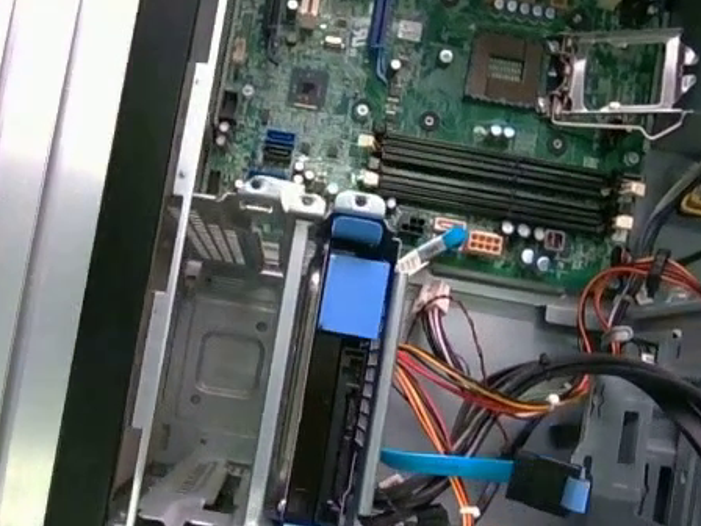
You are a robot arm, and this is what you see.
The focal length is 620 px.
Is the 0.066m finger gap wide enough to fit the small square chip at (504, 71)?
[A] No [B] Yes
Answer: B
Which way does the small square chip need to move, left or right, to be horizontally centred in the photo?
[A] left [B] right
Answer: A
